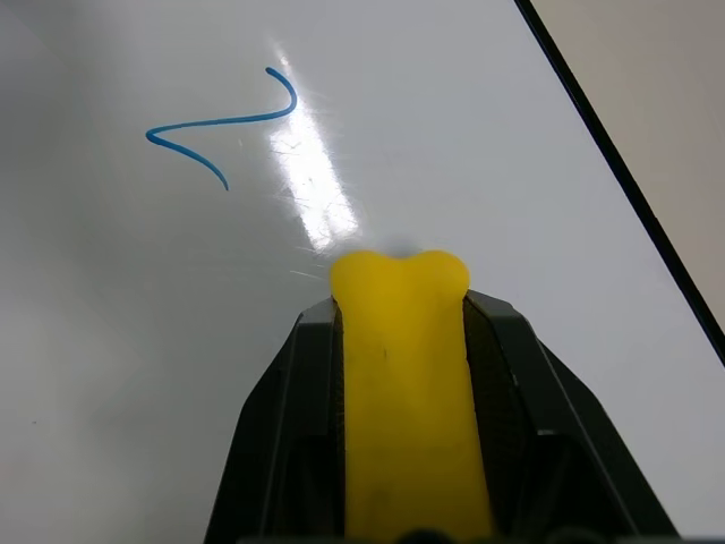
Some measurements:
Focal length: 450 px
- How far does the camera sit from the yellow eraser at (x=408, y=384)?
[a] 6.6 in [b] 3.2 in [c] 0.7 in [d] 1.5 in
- b
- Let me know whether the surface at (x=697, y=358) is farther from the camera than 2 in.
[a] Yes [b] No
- a
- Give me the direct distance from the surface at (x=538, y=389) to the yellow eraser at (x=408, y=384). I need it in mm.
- 24 mm.
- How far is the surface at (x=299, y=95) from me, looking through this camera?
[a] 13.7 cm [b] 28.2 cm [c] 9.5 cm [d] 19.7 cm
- a
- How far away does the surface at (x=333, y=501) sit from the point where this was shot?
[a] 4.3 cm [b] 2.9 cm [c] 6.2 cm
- c
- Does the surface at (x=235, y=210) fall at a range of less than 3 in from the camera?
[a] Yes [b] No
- b
